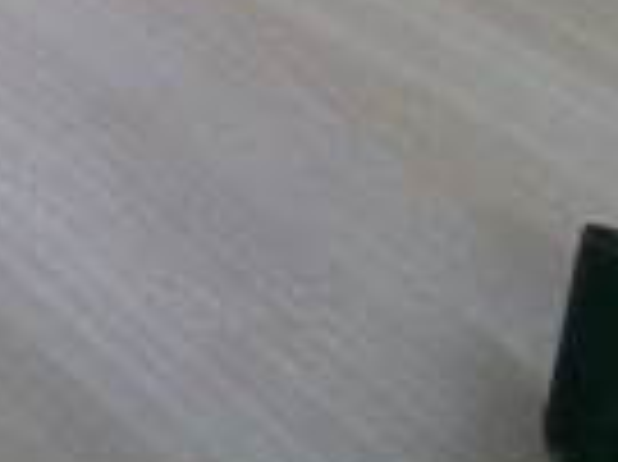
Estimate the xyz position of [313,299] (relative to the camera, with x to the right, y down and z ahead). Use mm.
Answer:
(0, 8, 114)

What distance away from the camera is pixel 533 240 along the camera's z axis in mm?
123

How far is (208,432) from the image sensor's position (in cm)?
10.4

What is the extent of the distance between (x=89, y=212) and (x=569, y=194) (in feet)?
0.185

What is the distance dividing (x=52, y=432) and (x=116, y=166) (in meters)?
0.032

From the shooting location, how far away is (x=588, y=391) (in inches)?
3.66

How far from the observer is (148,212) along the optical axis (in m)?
0.114

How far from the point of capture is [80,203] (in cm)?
11.2

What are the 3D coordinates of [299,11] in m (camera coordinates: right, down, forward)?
(-0.002, -0.028, 0.131)

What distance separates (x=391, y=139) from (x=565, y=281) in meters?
0.025

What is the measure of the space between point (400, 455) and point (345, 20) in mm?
56

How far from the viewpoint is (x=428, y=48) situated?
0.133m

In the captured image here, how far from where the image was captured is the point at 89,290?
108 mm

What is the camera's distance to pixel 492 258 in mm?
121

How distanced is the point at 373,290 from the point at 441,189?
1.6 cm

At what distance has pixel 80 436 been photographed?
0.101 meters

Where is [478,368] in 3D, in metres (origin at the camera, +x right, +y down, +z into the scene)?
(0.017, 0.015, 0.115)

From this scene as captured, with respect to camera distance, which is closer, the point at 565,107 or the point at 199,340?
the point at 199,340

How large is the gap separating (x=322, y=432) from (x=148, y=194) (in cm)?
3.3
